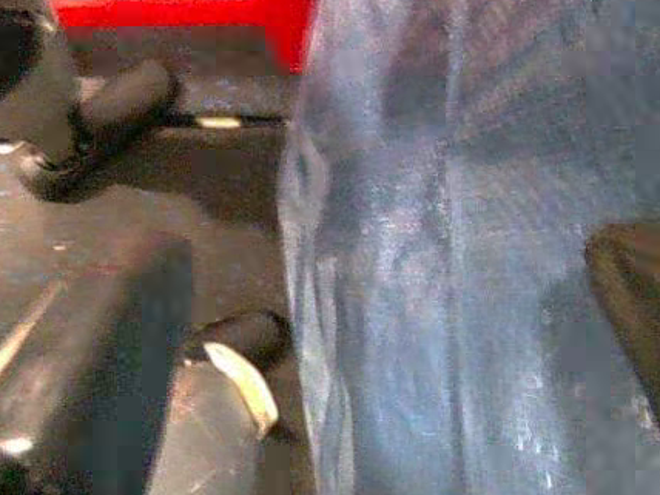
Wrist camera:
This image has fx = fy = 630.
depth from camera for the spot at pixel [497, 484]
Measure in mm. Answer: The depth is 160 millimeters.
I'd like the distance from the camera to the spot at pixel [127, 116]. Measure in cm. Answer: It's 65.3 centimeters away.
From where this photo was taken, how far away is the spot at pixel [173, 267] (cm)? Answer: 9.0 centimeters.
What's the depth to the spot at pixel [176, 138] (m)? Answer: Approximately 0.681 meters.
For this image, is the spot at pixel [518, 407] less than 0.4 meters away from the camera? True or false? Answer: True
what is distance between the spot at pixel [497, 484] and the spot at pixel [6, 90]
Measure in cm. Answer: The distance is about 35.0 centimeters.
